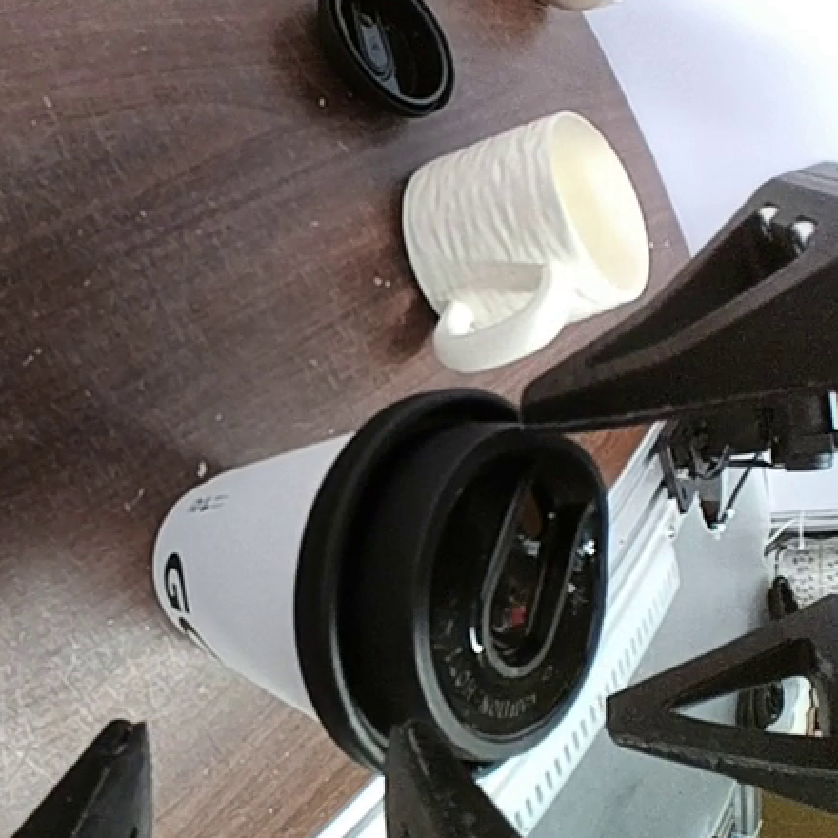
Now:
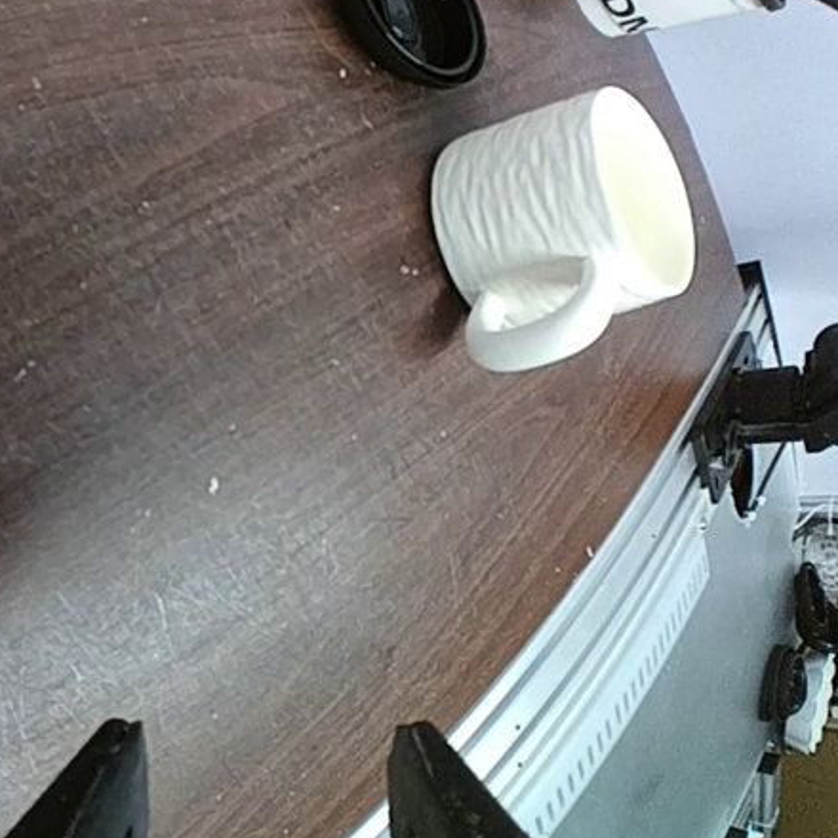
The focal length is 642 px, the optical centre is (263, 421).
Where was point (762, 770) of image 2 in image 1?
[743, 781]
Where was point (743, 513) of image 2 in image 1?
[712, 524]
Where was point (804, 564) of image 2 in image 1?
[777, 579]
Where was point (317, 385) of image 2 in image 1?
[296, 382]
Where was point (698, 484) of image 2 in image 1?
[665, 495]
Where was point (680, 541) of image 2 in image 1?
[648, 549]
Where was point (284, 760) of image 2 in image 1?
[268, 738]
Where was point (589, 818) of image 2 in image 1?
[568, 816]
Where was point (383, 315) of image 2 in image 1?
[358, 321]
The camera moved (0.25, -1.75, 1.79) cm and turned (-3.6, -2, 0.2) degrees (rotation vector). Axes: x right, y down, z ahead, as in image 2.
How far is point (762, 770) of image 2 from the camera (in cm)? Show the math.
In image 1: (743, 781)
Lens distortion: too large to triangulate
Estimated depth: about 51.7 cm
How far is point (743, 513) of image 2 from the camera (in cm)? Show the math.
In image 1: (712, 524)
Lens distortion: too large to triangulate
Estimated depth: about 45.1 cm
